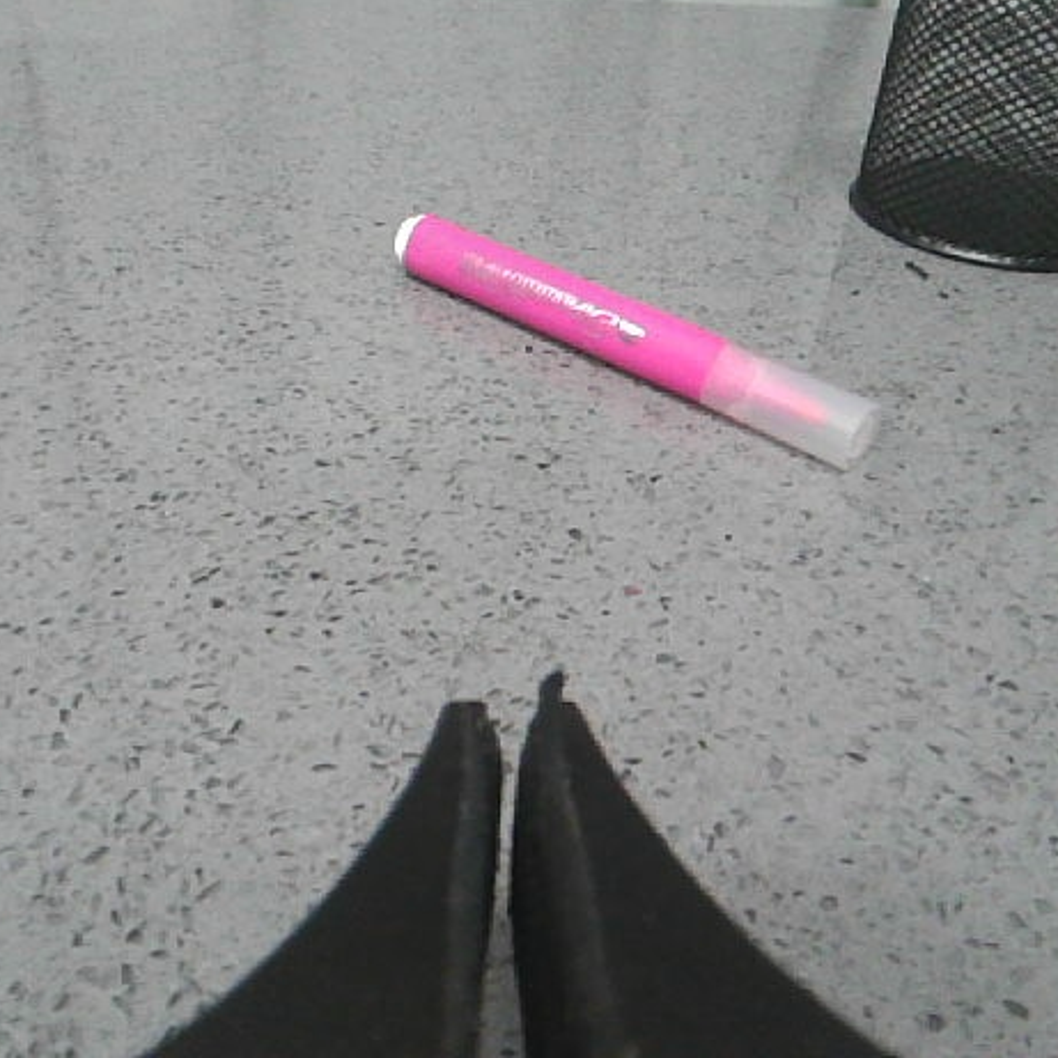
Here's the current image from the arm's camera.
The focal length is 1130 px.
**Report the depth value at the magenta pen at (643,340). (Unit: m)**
The depth is 0.258 meters.

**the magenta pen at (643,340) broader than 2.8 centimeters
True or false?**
False.

